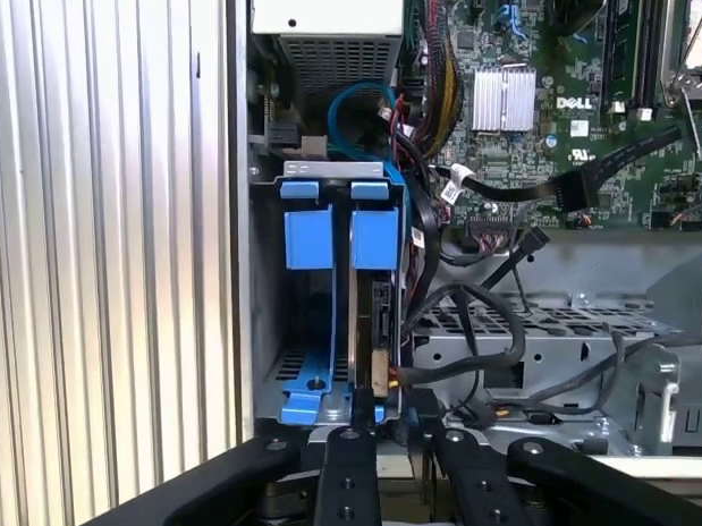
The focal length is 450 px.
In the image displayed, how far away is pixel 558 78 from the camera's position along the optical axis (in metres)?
0.321

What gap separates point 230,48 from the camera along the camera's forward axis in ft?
0.588

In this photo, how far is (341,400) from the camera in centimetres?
22.9

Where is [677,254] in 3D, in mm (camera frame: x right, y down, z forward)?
(258, -7, 348)

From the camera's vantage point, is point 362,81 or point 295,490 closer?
point 295,490

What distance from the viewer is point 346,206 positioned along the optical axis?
207mm

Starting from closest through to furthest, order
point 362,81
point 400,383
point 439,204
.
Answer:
point 400,383
point 362,81
point 439,204

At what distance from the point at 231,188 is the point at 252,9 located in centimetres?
7.3

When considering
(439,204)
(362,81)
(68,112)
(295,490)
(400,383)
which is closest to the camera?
(295,490)

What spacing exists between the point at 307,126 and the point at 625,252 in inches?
10.49

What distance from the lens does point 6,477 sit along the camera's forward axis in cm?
37.8

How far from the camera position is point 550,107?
323mm

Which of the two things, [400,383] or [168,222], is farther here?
[168,222]

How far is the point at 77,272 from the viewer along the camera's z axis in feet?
1.181

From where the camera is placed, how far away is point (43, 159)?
0.351m

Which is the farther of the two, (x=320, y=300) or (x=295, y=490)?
(x=320, y=300)

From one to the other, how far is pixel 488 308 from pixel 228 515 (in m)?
0.278

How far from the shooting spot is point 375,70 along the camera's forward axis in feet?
0.738

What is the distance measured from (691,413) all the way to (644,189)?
0.160 meters

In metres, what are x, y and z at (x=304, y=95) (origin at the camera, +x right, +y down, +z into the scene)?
(-0.026, -0.094, 0.252)

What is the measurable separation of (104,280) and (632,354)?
372mm

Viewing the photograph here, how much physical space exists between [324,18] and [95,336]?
1.029ft

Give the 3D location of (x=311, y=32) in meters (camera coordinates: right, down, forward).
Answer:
(-0.016, -0.094, 0.182)
